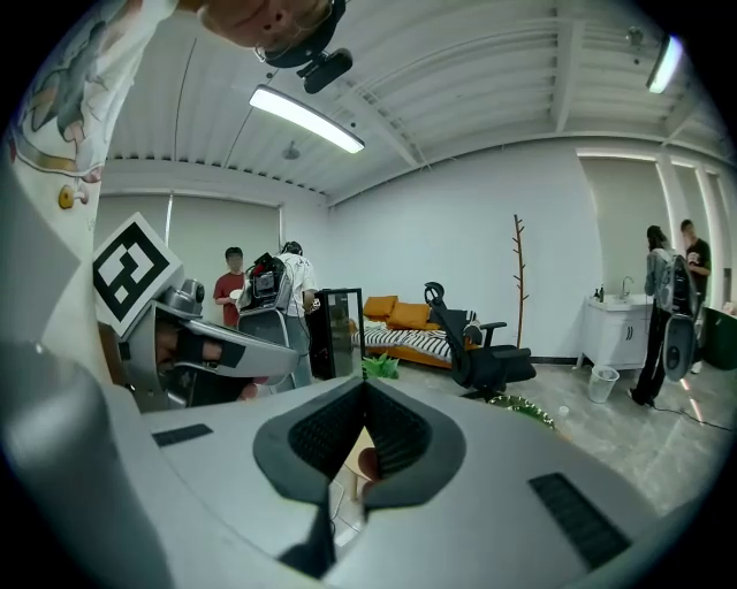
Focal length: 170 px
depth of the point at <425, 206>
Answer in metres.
2.25
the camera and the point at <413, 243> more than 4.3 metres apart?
No.
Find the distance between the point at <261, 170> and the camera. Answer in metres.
2.15
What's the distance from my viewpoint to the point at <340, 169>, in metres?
2.44
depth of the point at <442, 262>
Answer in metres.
2.19
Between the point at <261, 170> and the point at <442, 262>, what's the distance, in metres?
3.05
